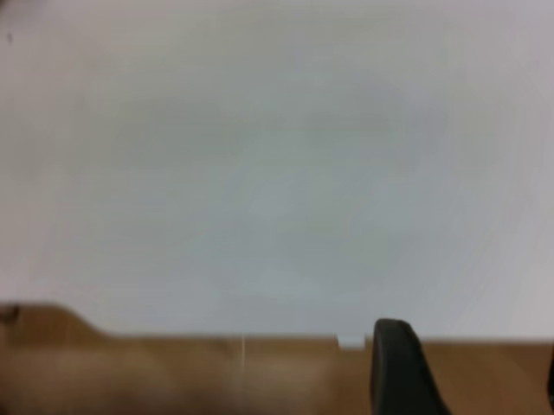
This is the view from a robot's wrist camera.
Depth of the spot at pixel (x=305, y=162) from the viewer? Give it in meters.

~0.424 meters

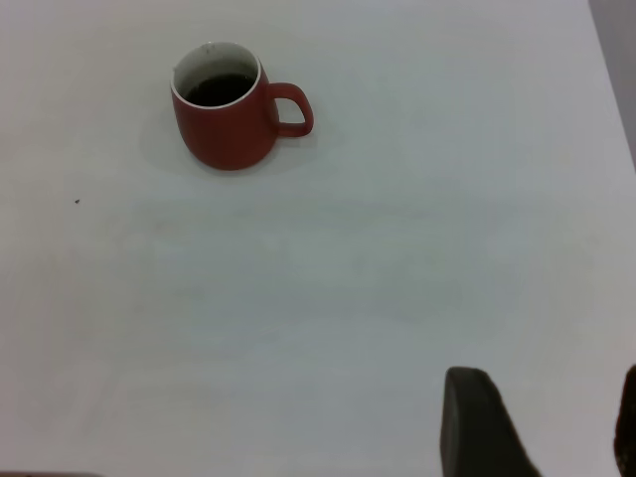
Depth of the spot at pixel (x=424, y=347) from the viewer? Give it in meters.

~0.442 meters

